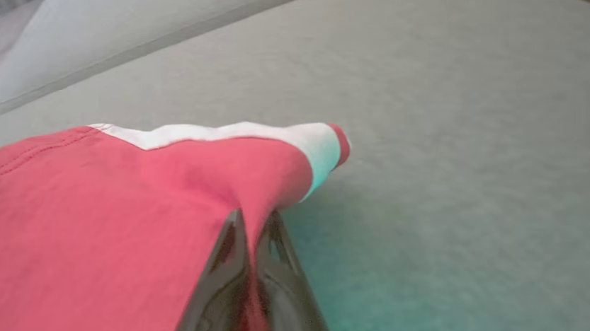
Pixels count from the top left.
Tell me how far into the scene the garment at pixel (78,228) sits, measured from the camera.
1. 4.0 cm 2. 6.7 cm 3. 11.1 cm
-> 3
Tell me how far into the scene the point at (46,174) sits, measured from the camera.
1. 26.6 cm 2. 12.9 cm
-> 2
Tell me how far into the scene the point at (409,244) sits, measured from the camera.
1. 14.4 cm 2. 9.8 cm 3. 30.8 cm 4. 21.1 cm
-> 1
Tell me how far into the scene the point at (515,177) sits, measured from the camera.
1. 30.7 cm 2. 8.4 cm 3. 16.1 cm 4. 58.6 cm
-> 3
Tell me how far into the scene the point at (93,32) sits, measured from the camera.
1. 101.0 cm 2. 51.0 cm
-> 2
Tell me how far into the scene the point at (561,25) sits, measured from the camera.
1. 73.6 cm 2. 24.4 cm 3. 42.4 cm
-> 2
